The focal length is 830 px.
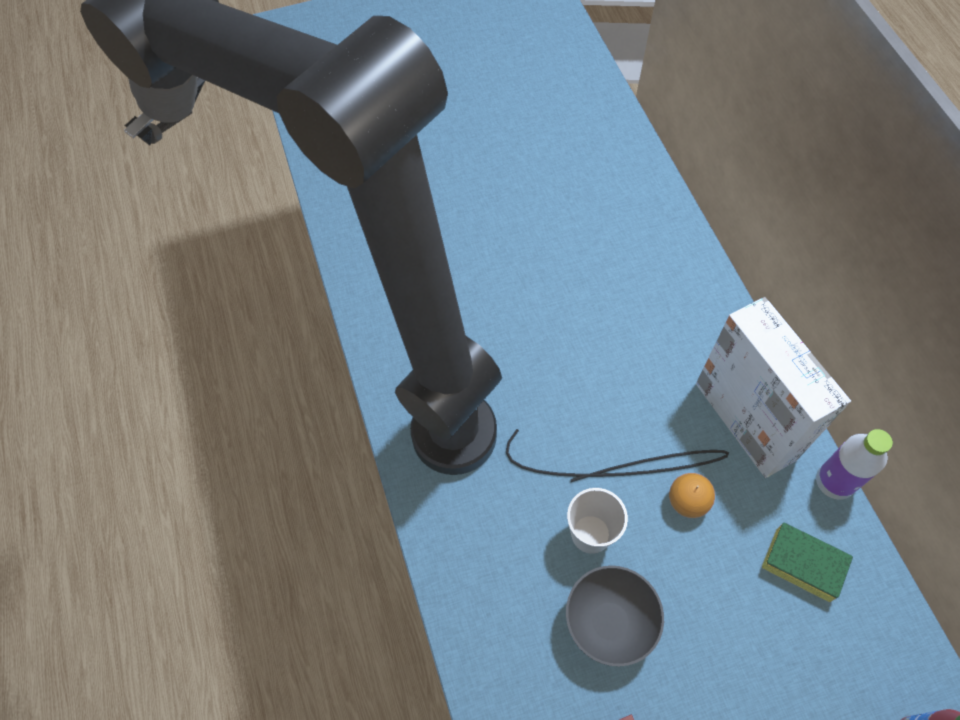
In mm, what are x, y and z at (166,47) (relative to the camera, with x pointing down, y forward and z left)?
(-296, 785, 297)

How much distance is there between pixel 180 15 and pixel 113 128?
2.09m

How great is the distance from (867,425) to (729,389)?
63.1 cm

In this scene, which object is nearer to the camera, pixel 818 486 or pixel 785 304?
pixel 818 486

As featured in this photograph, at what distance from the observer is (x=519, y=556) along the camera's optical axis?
112.4 cm

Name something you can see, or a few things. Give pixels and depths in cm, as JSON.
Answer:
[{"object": "bowl", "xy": [615, 616], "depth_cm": 108.1}, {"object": "box", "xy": [769, 387], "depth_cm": 104.8}]

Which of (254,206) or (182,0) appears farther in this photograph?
(254,206)

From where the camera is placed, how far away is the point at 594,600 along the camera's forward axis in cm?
109.0

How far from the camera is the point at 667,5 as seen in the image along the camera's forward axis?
1.90 meters

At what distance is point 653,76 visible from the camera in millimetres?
2081

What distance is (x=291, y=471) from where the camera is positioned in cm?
207.9

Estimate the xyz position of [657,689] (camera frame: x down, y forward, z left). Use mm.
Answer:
(415, 1043, -223)

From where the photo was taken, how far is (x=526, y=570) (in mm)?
1115

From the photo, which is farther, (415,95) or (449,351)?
(449,351)

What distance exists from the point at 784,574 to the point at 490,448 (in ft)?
1.39

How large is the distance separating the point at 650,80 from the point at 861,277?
86.5 centimetres

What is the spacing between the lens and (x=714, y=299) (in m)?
1.31

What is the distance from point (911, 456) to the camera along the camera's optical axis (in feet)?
4.96
